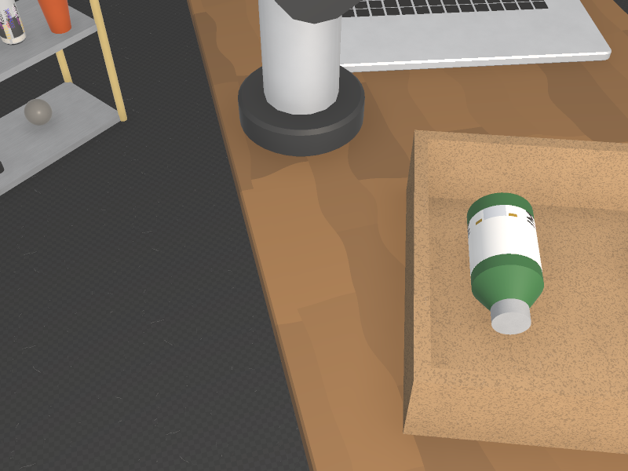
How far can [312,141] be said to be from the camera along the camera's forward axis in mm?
714

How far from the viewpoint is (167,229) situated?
1.60 meters

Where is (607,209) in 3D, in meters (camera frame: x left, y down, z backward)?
(-0.279, -0.024, -0.678)

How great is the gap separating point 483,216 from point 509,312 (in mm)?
95

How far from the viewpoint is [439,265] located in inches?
24.87

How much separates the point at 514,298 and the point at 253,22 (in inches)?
20.74

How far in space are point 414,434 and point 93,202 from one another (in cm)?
129.0

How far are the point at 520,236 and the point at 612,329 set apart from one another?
4.29 inches

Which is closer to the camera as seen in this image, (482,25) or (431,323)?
(431,323)

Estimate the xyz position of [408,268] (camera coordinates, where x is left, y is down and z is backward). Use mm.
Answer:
(-79, 28, -592)

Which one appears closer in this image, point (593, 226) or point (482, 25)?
point (593, 226)

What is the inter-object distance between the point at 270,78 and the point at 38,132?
127.2 cm

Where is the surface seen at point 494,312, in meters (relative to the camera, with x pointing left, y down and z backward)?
(-0.140, 0.060, -0.556)

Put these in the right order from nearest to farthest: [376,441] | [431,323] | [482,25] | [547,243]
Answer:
1. [376,441]
2. [431,323]
3. [547,243]
4. [482,25]

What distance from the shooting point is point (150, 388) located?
132.9 cm

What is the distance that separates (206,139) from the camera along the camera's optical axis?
1.80 meters

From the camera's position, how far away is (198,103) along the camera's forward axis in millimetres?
1904

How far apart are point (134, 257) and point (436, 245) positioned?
3.365ft

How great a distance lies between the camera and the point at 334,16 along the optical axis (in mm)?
632

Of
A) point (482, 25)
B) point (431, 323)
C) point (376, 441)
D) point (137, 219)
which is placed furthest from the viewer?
point (137, 219)

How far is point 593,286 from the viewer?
24.26 inches

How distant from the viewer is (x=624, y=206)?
673 mm

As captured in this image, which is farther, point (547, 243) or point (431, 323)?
point (547, 243)
